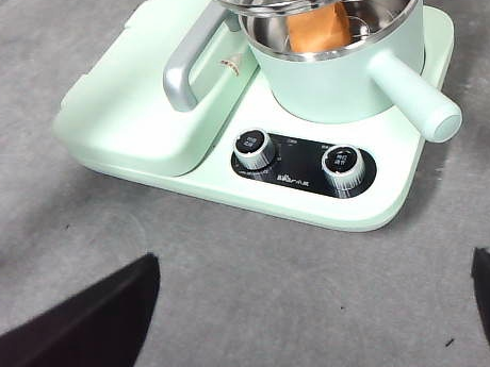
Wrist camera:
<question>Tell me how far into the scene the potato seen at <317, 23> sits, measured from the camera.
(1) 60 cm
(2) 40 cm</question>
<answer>(2) 40 cm</answer>
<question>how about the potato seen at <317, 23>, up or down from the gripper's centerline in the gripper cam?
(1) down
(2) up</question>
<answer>(2) up</answer>
